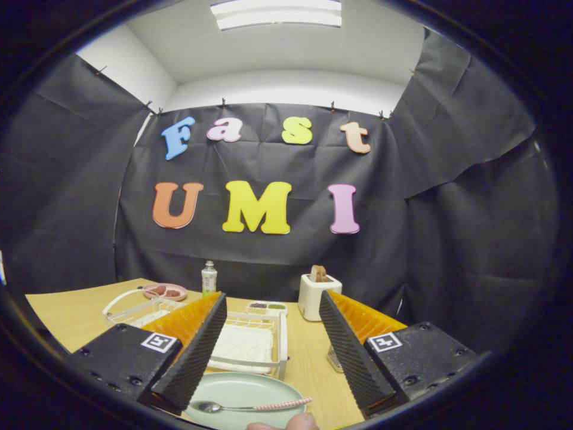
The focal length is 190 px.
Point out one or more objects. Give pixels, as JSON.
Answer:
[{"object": "pale green plate", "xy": [240, 388]}, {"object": "desk", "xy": [67, 314]}, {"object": "white basket", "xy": [133, 304]}, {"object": "toaster", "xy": [318, 294]}, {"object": "white wire dish rack", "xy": [252, 346]}]

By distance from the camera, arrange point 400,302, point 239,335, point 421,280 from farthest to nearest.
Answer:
point 400,302 → point 421,280 → point 239,335

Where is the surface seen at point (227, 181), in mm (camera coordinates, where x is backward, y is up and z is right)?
(-947, 201, -304)

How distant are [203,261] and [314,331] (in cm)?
64.6

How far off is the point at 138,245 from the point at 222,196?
600 millimetres

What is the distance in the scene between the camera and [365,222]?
932 mm

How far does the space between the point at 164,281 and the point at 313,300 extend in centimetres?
79.2

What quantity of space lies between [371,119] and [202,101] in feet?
4.118

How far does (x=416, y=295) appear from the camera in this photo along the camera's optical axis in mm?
718

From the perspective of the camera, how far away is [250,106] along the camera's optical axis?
1.040 meters

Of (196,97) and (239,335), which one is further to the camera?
(196,97)

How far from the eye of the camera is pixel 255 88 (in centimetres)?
115.0

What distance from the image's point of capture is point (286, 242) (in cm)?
90.5

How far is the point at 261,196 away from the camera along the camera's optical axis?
3.094 ft

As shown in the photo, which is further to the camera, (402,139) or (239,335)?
(402,139)

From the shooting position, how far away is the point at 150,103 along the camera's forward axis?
0.823m

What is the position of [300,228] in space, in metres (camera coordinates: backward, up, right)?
(-0.920, -0.073, 0.068)

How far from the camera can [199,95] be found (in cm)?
115.1
